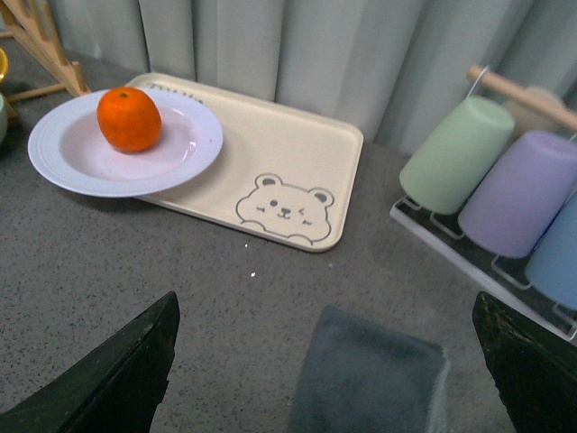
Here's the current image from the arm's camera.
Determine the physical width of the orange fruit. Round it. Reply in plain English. Just about 7 cm.
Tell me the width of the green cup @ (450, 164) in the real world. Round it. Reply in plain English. Roughly 7 cm.
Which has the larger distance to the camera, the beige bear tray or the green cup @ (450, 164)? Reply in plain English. The beige bear tray sits farther back.
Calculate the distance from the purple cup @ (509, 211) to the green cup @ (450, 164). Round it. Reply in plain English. Around 7 cm, point to point.
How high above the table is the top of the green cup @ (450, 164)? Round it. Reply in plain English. Its top is 16 cm up.
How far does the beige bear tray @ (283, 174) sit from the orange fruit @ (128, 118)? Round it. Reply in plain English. They're about 20 cm apart.
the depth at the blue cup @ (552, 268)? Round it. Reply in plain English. 32 cm from the camera.
